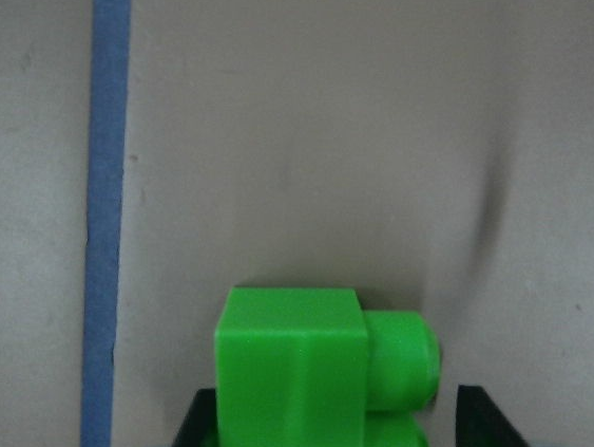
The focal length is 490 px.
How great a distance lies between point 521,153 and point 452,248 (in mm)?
34

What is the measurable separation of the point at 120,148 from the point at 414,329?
97mm

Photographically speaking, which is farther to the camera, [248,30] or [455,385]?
[455,385]

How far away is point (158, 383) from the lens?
0.158 meters

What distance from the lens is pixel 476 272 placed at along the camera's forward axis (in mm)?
148

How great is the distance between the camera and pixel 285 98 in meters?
0.138

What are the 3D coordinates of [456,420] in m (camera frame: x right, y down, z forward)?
(0.051, 0.063, 0.156)

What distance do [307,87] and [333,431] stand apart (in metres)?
0.092

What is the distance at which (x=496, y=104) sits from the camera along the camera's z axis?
13.8 centimetres

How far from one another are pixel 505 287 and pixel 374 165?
0.056 metres

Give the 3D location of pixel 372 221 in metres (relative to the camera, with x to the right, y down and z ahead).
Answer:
(0.023, -0.001, 0.145)

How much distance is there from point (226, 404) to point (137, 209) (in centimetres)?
6.2

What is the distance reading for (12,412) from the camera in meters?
0.162

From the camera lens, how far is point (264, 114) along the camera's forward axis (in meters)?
0.139

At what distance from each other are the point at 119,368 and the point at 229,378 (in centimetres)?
5.6

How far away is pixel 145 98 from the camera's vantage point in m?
0.139

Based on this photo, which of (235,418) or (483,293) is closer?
(235,418)

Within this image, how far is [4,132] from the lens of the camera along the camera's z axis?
0.466 ft

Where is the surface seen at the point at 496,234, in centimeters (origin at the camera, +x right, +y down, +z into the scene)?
(5.9, 0.3, 14.6)

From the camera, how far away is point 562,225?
0.145m
